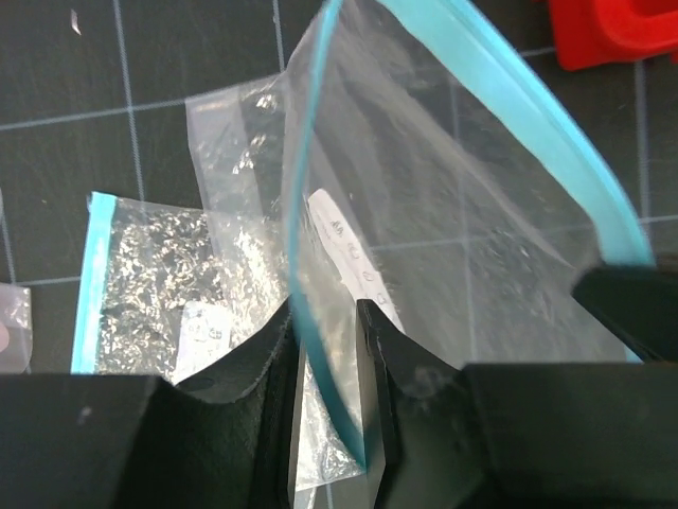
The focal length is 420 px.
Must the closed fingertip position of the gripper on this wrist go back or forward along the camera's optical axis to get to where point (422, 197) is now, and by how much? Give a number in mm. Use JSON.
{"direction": "forward", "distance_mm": 112}

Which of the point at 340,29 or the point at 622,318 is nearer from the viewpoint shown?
the point at 622,318

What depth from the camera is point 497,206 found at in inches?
10.17

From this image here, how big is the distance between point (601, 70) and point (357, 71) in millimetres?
146

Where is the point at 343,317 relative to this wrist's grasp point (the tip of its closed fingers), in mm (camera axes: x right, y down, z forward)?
(6, 21, 117)

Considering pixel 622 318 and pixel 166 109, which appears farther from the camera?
pixel 166 109

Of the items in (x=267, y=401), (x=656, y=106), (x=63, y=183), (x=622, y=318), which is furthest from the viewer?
(x=63, y=183)

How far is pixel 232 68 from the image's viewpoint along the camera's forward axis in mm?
264

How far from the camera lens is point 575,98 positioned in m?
0.249

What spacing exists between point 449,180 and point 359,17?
11.5 cm

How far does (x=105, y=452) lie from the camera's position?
30 mm

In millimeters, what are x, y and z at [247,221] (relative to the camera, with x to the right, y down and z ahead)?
(-60, -23, 272)

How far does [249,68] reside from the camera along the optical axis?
26.3 cm

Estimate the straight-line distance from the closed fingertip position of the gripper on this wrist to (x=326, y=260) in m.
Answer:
0.118

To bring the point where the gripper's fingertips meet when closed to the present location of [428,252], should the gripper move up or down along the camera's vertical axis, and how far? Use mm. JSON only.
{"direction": "up", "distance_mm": 21}

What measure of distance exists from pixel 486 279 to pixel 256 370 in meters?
0.210

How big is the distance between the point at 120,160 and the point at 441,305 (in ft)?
0.762

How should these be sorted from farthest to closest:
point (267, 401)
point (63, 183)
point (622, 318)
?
point (63, 183) > point (622, 318) > point (267, 401)

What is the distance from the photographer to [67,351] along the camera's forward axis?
0.291 metres

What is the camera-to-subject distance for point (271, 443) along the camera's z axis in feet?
0.225

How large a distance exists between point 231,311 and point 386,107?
0.165 meters

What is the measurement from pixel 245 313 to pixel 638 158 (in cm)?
26.4

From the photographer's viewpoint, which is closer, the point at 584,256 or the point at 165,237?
the point at 584,256

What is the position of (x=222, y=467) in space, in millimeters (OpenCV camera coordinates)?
(-15, 26, 51)

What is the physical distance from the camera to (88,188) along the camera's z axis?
279mm

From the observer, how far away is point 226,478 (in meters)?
0.053

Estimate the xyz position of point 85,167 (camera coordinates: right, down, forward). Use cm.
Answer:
(-17.2, -6.0, 27.8)
